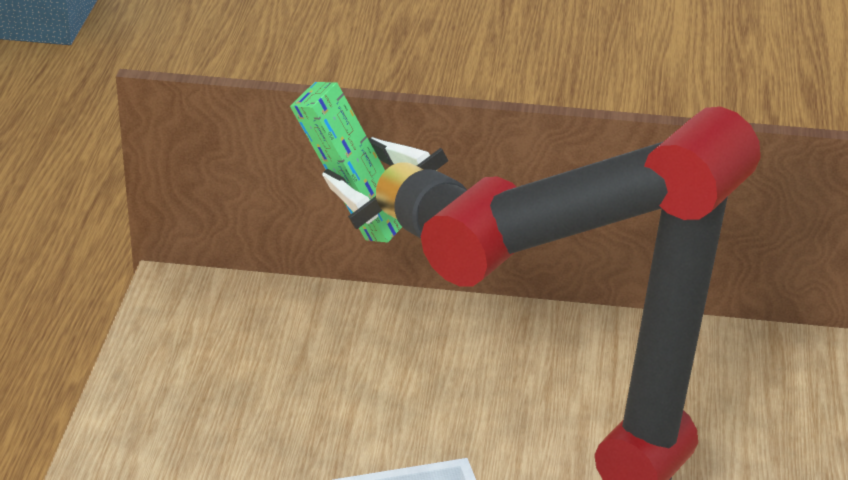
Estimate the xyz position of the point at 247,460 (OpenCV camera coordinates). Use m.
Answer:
(-0.209, 0.261, 2.205)

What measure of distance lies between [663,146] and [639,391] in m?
0.309

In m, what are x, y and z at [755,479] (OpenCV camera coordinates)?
(0.391, 0.282, 2.193)

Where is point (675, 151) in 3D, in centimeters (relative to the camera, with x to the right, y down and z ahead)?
(23.2, -8.2, 171.8)

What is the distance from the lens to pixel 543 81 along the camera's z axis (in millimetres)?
4722

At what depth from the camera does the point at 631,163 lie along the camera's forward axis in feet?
5.760

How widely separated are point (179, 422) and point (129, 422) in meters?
0.060

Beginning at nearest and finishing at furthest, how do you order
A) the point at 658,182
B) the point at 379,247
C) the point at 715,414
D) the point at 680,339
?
1. the point at 658,182
2. the point at 680,339
3. the point at 715,414
4. the point at 379,247

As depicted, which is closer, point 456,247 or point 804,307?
point 456,247

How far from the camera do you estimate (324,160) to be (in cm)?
204.5

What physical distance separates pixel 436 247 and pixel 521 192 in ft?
0.325

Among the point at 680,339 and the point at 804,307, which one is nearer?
the point at 680,339

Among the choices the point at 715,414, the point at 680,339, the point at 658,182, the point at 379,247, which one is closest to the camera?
the point at 658,182

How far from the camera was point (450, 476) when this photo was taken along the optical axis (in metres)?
1.887

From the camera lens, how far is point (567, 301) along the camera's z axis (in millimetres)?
2466

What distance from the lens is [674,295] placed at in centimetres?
182.2

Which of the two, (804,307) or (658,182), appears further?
(804,307)

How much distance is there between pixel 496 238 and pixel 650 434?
0.303 metres

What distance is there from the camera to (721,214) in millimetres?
1775

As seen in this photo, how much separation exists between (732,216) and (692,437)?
1.478 ft

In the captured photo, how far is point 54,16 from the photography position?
15.680 feet

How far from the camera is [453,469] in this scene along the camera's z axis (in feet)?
6.174

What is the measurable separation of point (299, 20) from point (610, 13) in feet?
2.746
